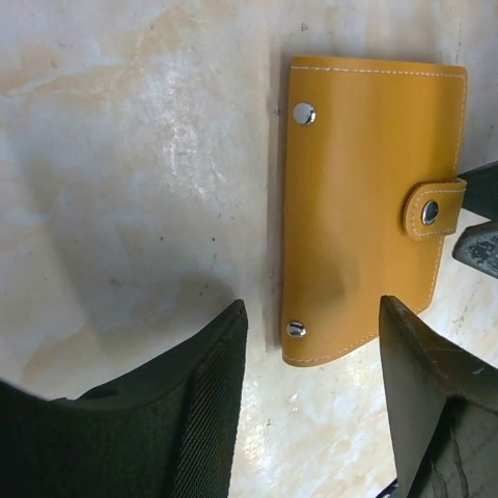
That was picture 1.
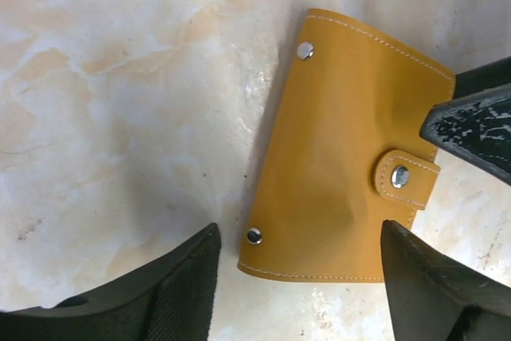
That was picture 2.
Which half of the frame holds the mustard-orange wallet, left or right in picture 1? right
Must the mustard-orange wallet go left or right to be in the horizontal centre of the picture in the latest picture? left
